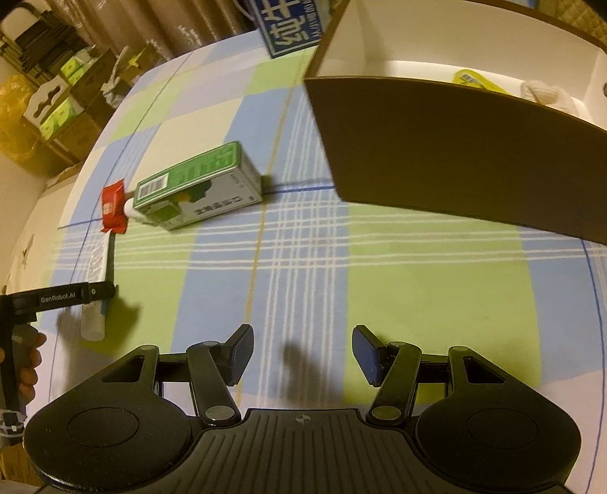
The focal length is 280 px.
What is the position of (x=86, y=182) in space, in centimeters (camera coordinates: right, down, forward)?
(-38.7, -14.4, 38.5)

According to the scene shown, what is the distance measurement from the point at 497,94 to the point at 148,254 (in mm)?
326

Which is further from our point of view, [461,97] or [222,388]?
[461,97]

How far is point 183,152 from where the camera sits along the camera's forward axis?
0.325 m

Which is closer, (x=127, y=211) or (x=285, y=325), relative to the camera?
(x=285, y=325)

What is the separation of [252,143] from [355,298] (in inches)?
8.14

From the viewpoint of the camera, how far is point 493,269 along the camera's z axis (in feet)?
0.596

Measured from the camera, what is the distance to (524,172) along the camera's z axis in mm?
134

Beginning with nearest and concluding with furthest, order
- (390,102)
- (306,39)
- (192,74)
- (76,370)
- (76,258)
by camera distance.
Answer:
1. (390,102)
2. (76,370)
3. (76,258)
4. (306,39)
5. (192,74)

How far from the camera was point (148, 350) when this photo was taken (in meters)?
0.080

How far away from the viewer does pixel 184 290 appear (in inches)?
9.60

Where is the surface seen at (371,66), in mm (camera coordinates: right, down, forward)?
(91, -257, 301)

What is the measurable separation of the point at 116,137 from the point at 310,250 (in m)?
0.460

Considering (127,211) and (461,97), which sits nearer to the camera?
(461,97)

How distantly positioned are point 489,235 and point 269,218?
0.622 ft

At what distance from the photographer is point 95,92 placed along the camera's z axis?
2.590ft

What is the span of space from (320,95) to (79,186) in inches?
19.52

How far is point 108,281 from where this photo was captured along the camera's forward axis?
25.2 cm

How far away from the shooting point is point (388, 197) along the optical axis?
0.212 meters

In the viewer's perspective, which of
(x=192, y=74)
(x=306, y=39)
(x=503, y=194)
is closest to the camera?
(x=503, y=194)

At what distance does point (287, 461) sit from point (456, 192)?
19.8cm

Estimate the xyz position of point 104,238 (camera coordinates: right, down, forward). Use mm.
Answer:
(-253, -32, 300)

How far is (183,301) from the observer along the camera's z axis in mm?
239
